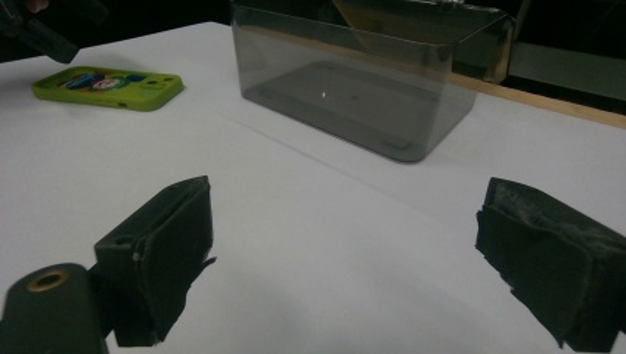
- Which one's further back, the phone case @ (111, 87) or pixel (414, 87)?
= phone case @ (111, 87)
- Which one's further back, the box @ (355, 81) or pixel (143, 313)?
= box @ (355, 81)
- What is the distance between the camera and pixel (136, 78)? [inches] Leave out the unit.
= 14.9
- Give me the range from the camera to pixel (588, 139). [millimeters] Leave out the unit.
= 312
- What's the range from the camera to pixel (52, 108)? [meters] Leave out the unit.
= 0.343
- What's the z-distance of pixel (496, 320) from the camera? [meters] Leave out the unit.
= 0.166
